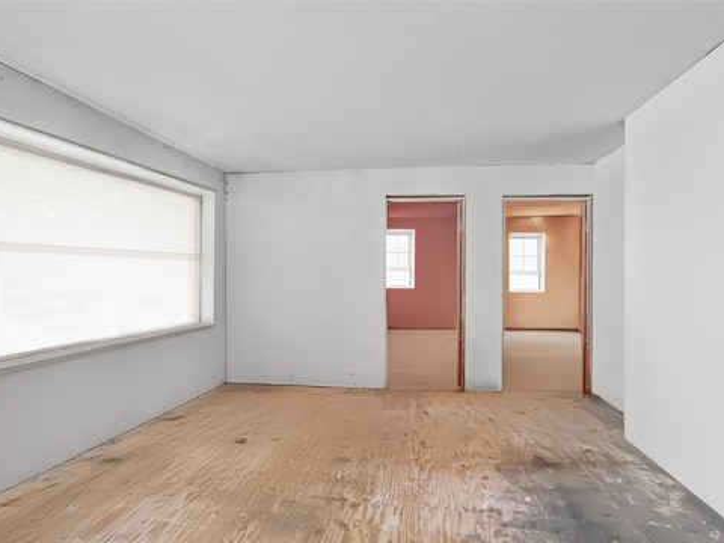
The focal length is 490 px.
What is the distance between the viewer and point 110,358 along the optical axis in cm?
360

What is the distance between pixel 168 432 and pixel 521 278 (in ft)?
27.1

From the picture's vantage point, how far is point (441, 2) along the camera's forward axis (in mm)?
2003

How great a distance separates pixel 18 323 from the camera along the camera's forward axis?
9.77ft

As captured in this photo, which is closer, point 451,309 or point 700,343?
point 700,343

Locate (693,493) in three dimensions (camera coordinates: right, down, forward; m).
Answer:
(1.79, 1.20, 2.56)

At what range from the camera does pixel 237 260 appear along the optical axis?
5566 mm

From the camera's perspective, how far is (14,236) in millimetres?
2952

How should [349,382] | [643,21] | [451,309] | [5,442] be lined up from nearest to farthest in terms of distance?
[643,21]
[5,442]
[349,382]
[451,309]

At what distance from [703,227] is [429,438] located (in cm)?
227

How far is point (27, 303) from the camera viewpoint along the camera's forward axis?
9.98ft

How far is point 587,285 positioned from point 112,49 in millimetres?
4568

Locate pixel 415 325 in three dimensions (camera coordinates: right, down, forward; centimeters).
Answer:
(113, 113, 1016)

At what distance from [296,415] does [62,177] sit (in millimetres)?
2545

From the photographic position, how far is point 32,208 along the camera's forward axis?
3.08m

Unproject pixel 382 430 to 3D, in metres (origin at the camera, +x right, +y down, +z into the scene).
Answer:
(0.16, 1.25, 3.81)

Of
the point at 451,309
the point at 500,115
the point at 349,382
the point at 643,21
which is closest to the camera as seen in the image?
the point at 643,21

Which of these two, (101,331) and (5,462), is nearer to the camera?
(5,462)

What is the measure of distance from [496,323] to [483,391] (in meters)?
0.73

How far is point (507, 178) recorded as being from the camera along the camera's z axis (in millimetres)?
5124

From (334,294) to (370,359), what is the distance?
2.68 ft

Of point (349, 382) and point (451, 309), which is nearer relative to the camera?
point (349, 382)

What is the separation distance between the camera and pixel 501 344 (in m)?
5.13
